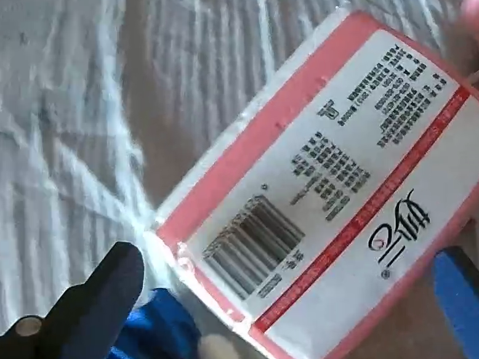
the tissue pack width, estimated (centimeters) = 7.7
